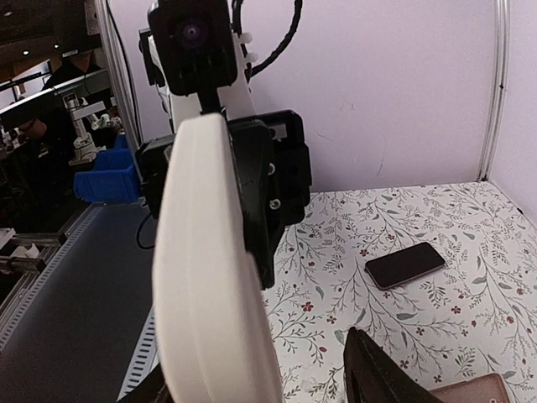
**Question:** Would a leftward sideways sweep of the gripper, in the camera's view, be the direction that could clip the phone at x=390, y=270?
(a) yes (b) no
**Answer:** (b)

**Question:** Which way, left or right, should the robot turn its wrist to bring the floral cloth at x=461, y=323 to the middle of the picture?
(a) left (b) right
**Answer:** (b)

